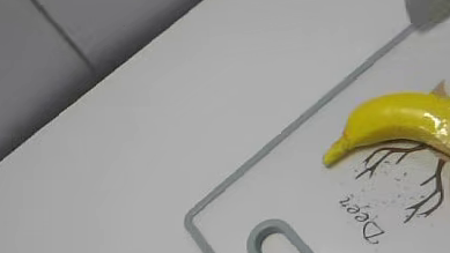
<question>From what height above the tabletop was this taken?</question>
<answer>40 centimeters.</answer>
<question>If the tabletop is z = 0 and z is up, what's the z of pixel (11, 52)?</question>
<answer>8 centimeters.</answer>
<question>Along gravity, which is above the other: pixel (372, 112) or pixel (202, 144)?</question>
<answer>Pixel (372, 112).</answer>
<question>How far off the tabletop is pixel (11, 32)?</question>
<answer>10 centimeters.</answer>
